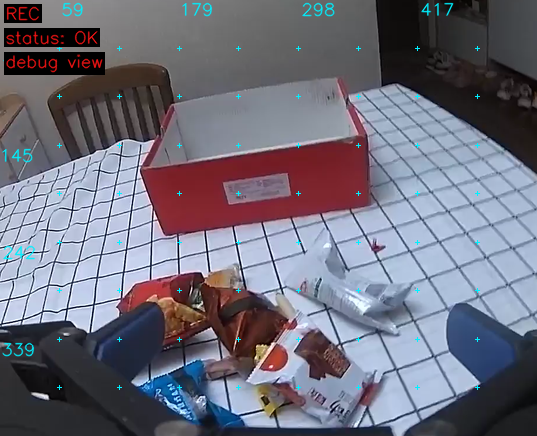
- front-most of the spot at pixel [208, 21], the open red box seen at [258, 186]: the open red box seen at [258, 186]
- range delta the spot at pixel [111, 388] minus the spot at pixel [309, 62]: -140.9 centimeters
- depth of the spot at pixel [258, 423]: 34.7 centimeters
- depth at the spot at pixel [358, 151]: 50.1 centimeters
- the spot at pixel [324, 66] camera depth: 150.1 centimeters
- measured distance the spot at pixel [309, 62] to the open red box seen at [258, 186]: 108.7 centimeters
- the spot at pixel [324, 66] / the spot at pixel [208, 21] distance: 45.0 centimeters
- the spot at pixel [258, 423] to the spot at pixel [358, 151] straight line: 31.9 centimeters
